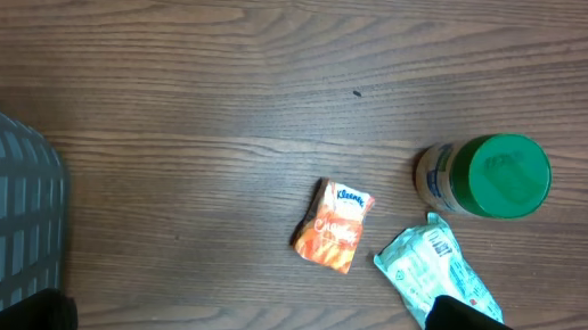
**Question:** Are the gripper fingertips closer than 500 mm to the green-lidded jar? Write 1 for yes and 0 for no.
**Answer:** 1

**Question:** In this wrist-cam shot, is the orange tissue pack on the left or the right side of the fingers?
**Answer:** Right, that's it.

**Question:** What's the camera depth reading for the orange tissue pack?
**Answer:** It's roughly 325 mm from the lens.

